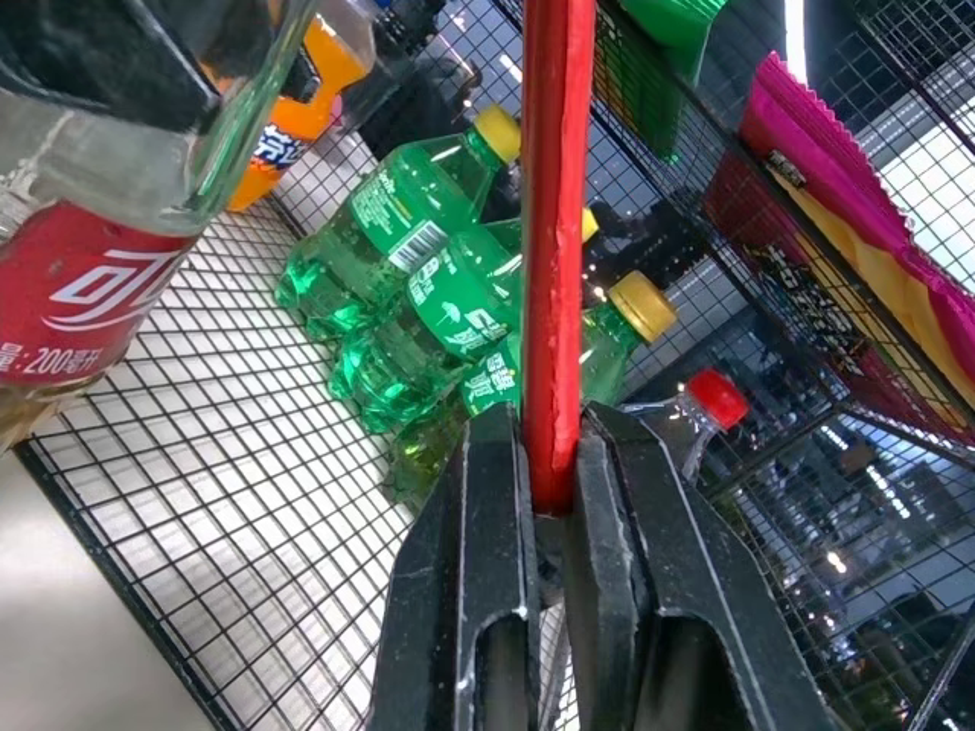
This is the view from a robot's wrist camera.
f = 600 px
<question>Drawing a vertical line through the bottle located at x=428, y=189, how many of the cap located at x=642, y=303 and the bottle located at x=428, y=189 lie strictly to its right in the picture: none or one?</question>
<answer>one</answer>
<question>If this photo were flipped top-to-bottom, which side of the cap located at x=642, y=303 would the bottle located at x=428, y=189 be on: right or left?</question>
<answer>left</answer>
